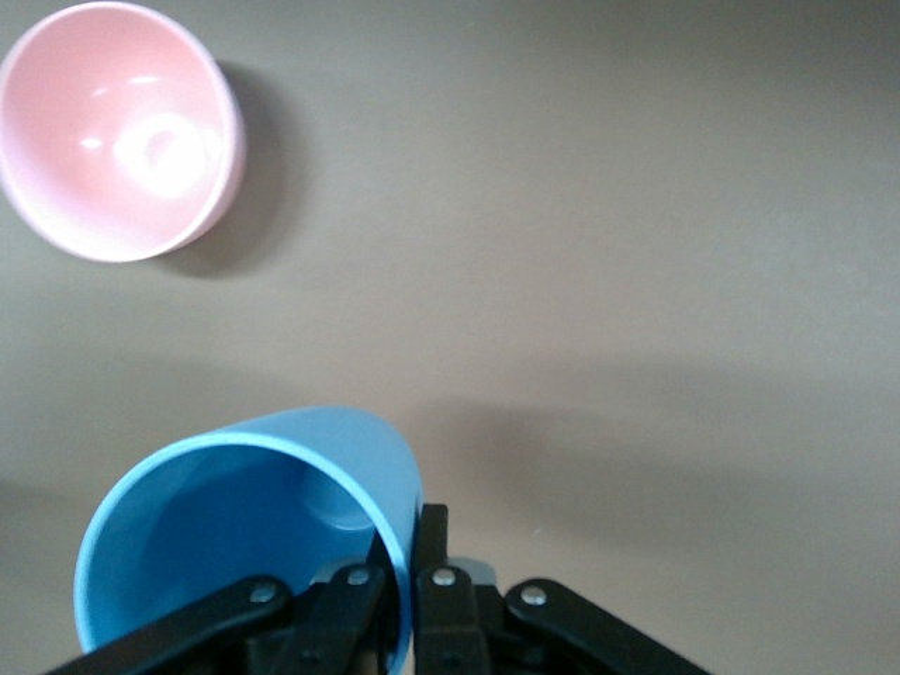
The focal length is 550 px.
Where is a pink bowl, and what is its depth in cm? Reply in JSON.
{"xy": [123, 130], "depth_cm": 33.3}
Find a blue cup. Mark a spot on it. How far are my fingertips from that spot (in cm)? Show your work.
Where the fingertips would meet: at (417, 538), depth ≈ 16.4 cm
Blue cup: at (283, 495), depth ≈ 21.3 cm
Ahead = object depth - fingertip depth = 21.3 - 16.4 = 4.9 cm
Right of the fingertips ≈ -5.6 cm
Down from the fingertips ≈ 0.2 cm
Distance = sqrt(ahead^2 + right^2 + down^2) = sqrt(4.9^2 + (-5.6)^2 + 0.2^2) = 7.4 cm
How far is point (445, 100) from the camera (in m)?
0.333
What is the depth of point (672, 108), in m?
0.326
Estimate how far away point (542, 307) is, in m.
0.345
